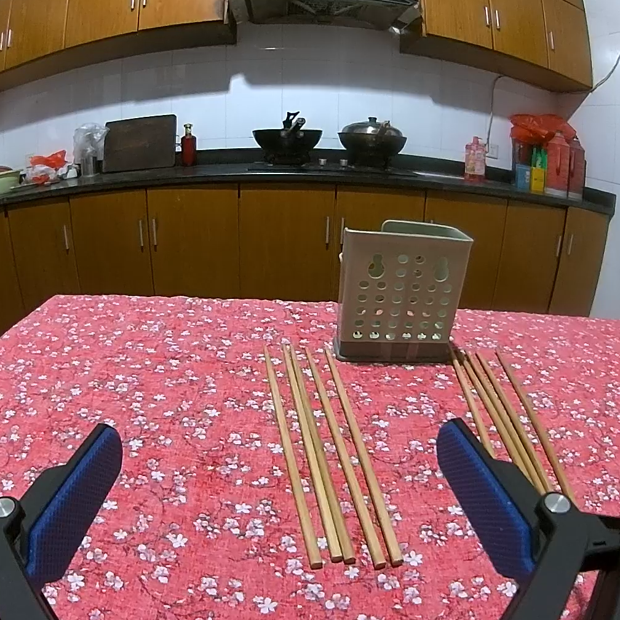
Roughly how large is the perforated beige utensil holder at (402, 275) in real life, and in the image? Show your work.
Actual size ≈ 15.6 cm
Edge pixels: (397, 361), (409, 221)
Apparent size = sqrt((409 - 397)^2 + (361 - 221)^2) = 141 px
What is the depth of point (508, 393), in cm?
34.3
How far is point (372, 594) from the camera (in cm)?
16.8
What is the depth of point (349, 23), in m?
1.533
